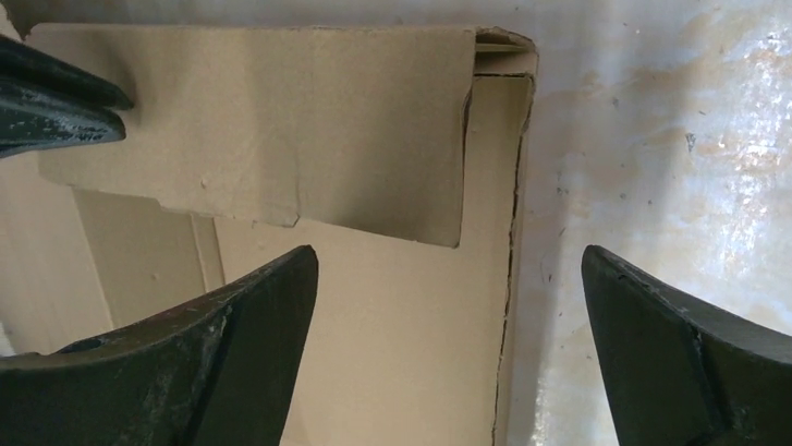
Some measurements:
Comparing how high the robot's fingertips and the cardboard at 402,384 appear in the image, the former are higher.
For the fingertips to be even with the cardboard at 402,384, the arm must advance 0.6 centimeters.
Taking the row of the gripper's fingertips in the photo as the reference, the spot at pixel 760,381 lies below it.
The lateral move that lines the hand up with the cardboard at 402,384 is 2.9 centimeters left.
